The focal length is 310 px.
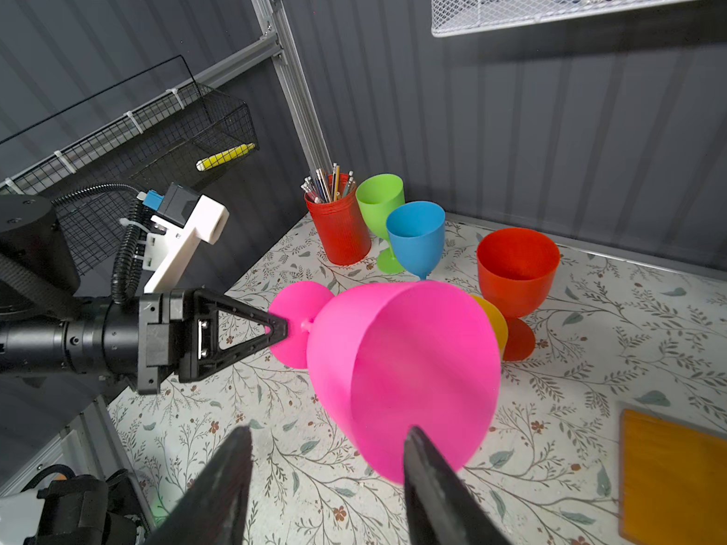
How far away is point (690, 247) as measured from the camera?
0.53m

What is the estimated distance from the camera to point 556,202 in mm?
597

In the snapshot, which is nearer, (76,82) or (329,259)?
(76,82)

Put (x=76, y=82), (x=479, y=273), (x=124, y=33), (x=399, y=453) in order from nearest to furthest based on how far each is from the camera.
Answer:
(x=399, y=453) < (x=479, y=273) < (x=76, y=82) < (x=124, y=33)

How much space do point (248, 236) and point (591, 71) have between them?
2.298ft

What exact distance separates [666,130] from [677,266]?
0.640 ft

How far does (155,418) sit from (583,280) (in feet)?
2.49

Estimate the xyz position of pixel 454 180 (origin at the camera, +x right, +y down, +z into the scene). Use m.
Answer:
(0.188, -0.184, 0.690)

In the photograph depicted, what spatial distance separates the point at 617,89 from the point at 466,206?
0.988 ft

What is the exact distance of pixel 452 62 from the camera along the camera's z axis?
533 mm

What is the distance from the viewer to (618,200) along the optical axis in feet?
1.77

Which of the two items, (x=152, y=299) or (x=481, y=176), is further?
(x=481, y=176)

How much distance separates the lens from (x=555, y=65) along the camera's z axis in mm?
463

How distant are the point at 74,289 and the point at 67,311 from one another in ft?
0.05

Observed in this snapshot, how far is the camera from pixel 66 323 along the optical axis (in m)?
0.20

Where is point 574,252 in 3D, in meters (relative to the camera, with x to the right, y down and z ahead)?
(0.351, -0.033, 0.576)

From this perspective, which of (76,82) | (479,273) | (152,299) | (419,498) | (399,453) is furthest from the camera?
(76,82)

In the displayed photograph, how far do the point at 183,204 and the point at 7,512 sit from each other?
369 millimetres

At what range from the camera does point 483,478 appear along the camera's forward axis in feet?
1.29

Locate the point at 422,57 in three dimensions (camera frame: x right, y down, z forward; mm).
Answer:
(100, -353, 555)

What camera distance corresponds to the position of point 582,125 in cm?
49.6

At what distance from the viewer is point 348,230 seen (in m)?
0.62
